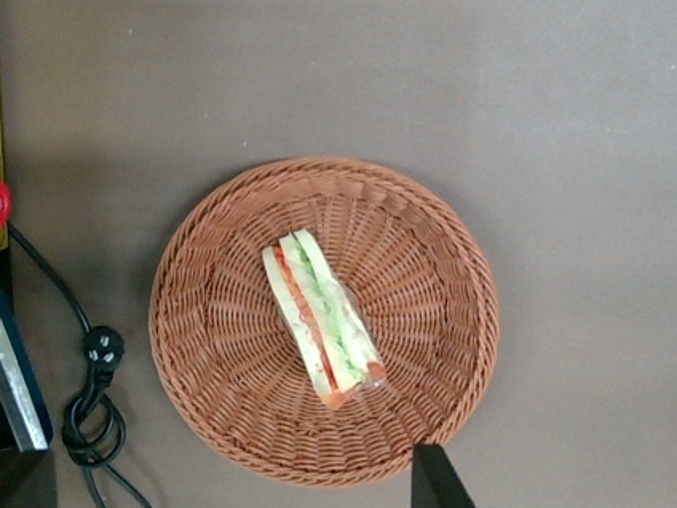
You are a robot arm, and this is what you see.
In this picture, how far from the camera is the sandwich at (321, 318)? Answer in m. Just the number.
0.488
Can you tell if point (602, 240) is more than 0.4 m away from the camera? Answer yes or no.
yes
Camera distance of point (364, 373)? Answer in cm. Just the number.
46.8
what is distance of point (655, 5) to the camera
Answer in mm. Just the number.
517
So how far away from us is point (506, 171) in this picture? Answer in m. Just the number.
0.550
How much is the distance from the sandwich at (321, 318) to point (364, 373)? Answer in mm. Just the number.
54
